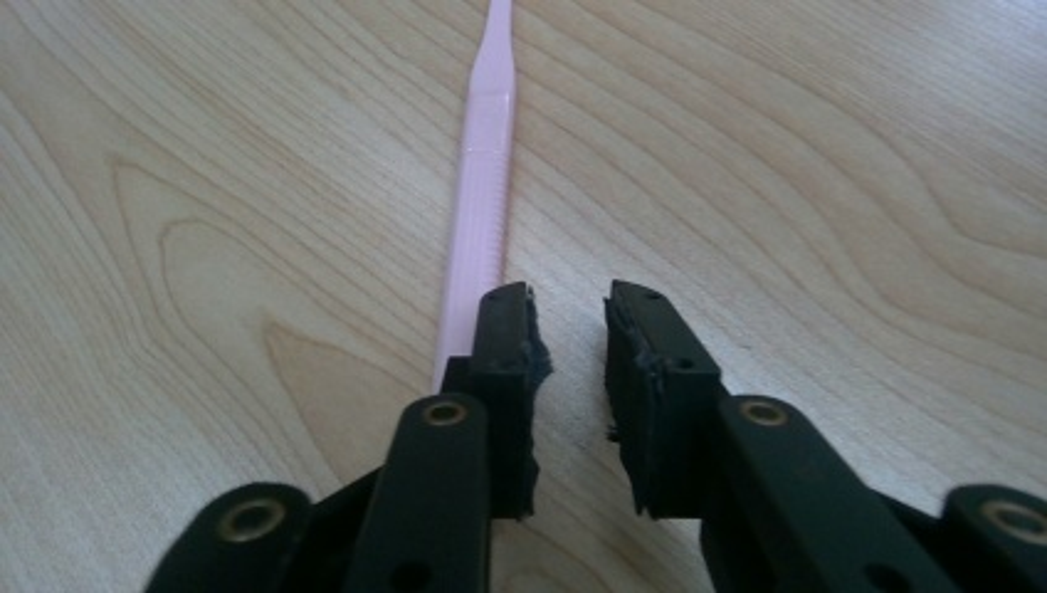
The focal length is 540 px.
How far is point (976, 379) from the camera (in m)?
0.109
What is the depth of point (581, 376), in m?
0.116
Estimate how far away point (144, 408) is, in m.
0.122
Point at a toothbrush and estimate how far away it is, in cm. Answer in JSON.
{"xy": [477, 235], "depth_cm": 12.9}
